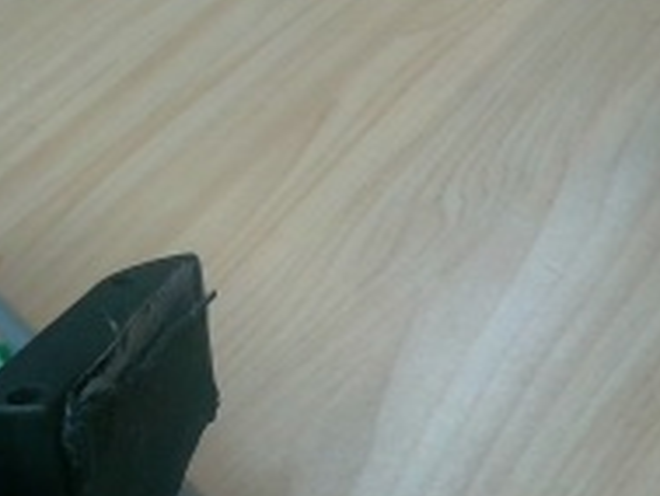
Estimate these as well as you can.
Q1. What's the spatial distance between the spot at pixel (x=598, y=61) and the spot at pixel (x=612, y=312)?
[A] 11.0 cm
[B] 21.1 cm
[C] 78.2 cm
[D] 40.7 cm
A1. [A]

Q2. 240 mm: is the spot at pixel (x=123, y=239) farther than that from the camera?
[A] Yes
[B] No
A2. [A]

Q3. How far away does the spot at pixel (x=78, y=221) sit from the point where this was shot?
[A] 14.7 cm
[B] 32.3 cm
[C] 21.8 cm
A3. [B]

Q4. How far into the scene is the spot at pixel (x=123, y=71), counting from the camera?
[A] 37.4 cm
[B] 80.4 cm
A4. [A]

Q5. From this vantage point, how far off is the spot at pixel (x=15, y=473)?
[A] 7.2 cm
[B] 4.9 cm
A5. [A]

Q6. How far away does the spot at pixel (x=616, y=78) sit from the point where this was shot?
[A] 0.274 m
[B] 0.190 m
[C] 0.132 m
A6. [A]

